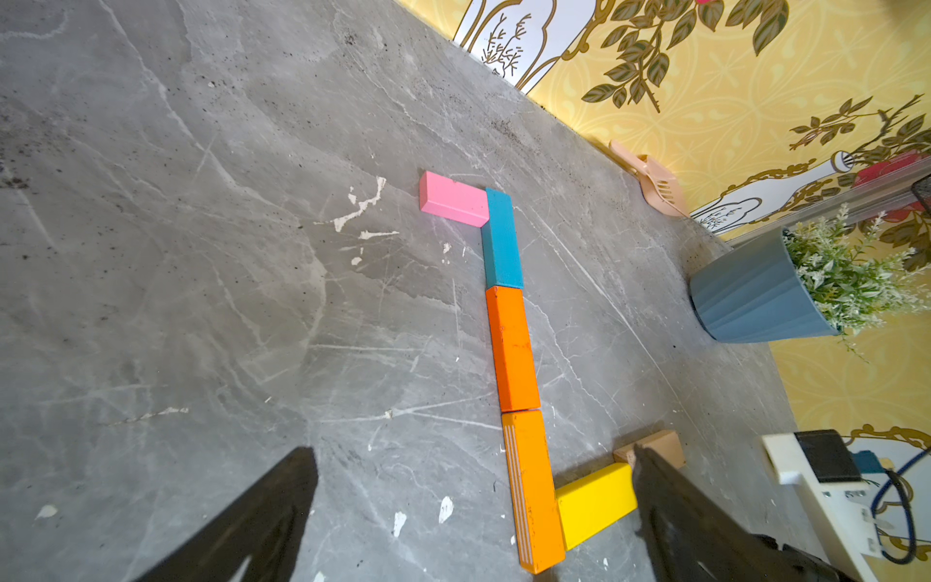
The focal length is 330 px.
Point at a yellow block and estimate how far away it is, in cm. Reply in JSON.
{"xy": [596, 500], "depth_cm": 24.1}
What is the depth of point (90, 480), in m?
0.128
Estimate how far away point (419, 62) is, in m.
0.329
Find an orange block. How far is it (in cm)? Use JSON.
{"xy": [538, 526], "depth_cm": 21.0}
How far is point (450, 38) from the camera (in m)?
0.406
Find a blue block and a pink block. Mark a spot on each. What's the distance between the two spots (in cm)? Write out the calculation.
Blue block: at (499, 235), depth: about 28.4 cm
Pink block: at (454, 201), depth: about 26.7 cm
Offset in the image plane: about 4.6 cm
Depth offset = 28.4 - 26.7 = 1.7 cm
Straight-line distance = sqrt(offset in the image plane^2 + depth offset^2) = sqrt(4.6^2 + 1.7^2) = 4.9 cm
